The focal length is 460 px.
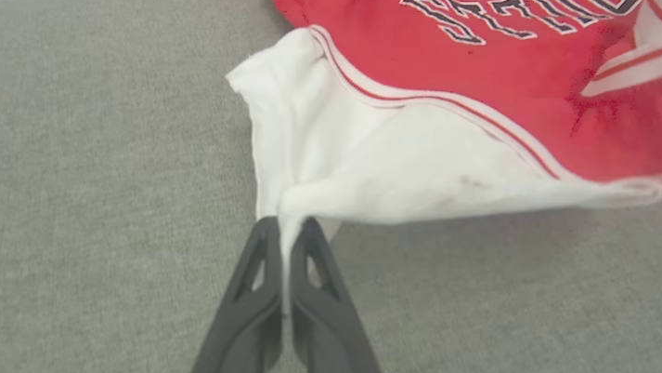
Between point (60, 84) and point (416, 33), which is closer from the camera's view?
point (60, 84)

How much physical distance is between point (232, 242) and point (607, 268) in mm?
161

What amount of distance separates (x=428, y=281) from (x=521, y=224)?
0.178 feet

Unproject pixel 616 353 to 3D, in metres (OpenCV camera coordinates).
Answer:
(0.111, 0.065, 0.177)

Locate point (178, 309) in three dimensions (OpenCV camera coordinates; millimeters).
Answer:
(-57, 46, 165)

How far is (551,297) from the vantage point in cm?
18.7

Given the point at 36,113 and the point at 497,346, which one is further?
the point at 36,113

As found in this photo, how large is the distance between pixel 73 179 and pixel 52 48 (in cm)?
11.1

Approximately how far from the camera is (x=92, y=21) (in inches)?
11.08

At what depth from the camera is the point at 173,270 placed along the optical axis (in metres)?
0.174

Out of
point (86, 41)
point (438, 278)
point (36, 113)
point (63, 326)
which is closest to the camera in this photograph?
point (63, 326)

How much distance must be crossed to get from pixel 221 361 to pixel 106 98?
8.17 inches

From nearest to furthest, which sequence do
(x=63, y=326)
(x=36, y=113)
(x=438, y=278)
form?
(x=63, y=326)
(x=438, y=278)
(x=36, y=113)

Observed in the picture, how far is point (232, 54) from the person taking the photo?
0.265m

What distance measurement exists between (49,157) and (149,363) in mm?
113

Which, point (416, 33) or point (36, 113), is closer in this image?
point (36, 113)

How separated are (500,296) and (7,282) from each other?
0.632 feet

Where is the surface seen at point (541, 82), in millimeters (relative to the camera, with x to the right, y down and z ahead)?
(119, -59, 264)

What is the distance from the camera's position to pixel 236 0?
311 mm

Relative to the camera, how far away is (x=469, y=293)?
7.22 inches

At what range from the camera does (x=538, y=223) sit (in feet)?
0.681

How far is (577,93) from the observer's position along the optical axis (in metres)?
0.257

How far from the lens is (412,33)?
0.286m
